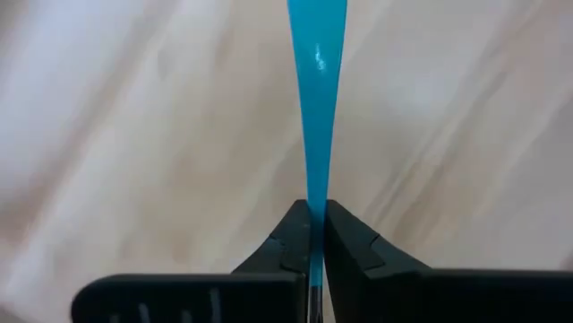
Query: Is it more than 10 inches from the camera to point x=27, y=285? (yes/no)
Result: No.
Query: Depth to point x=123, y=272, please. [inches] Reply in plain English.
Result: The distance between the lens and point x=123, y=272 is 6 inches.
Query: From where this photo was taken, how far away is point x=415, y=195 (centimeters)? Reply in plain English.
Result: The camera is separated from point x=415, y=195 by 13 centimeters.
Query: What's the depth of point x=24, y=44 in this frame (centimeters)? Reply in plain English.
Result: Point x=24, y=44 appears at a camera distance of 14 centimeters.
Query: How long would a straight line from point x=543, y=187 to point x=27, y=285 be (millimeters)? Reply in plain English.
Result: Point x=543, y=187 and point x=27, y=285 sit about 259 millimeters from each other.
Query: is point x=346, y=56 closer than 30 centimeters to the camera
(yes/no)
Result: Yes.
